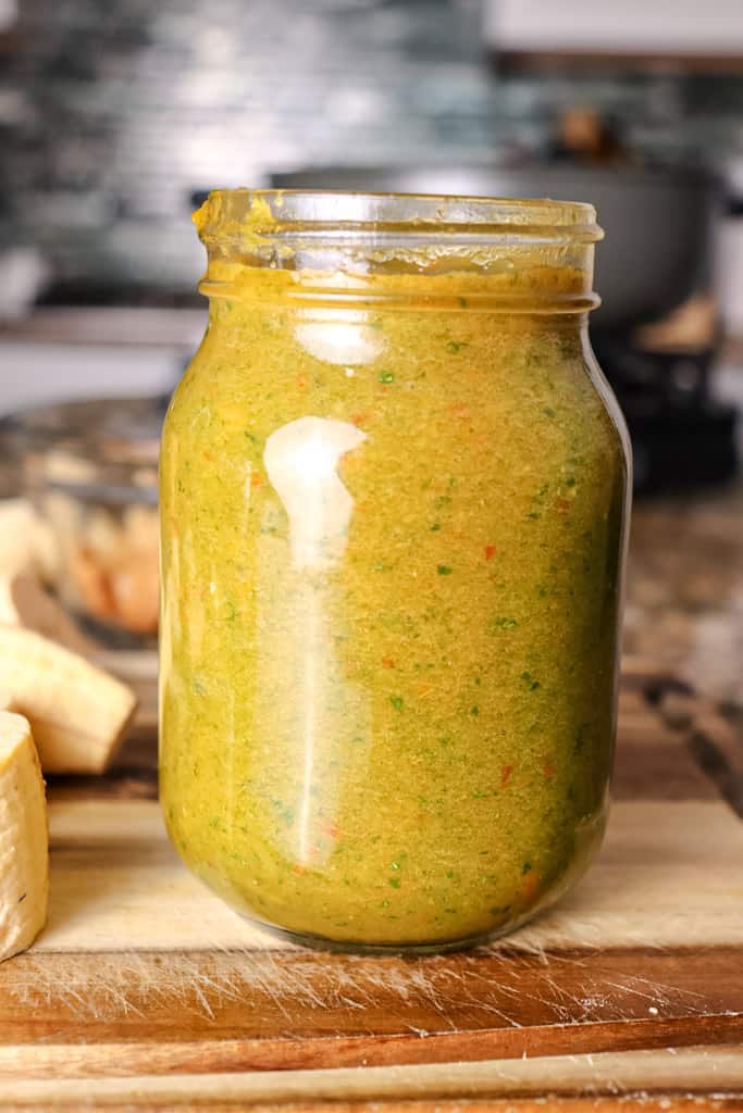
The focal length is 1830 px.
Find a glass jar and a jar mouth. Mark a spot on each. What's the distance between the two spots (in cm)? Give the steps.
Glass jar: pixel (388, 568), depth ≈ 31.8 cm
Jar mouth: pixel (391, 219), depth ≈ 31.7 cm
Offset in the image plane ≈ 6.1 cm
Depth offset = 31.8 − 31.7 = 0.1 cm
Total distance = √(offset in the image plane² + depth offset²) = √(6.1² + 0.1²) = 6.1 cm
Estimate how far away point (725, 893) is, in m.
0.368
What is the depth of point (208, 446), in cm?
32.8
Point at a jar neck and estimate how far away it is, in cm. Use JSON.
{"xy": [399, 250], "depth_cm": 31.8}
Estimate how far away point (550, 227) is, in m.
0.325
